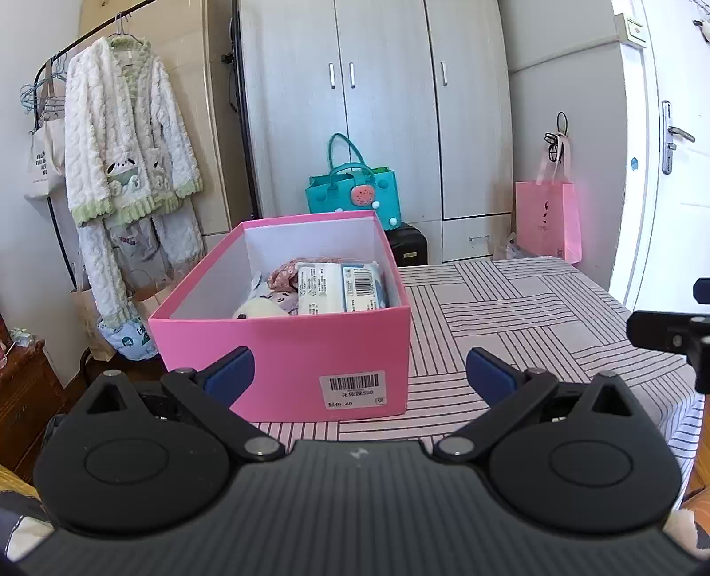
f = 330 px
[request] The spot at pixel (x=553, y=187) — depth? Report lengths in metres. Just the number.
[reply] 0.916
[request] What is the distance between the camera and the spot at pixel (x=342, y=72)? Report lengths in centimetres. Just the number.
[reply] 104.2
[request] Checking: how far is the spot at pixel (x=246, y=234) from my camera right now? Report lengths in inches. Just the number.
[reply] 19.0
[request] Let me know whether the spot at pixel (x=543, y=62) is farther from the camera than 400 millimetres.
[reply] Yes.
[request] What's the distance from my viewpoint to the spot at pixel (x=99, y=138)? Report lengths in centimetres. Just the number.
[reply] 67.5
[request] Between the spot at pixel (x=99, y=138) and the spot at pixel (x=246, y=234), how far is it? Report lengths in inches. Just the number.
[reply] 27.2
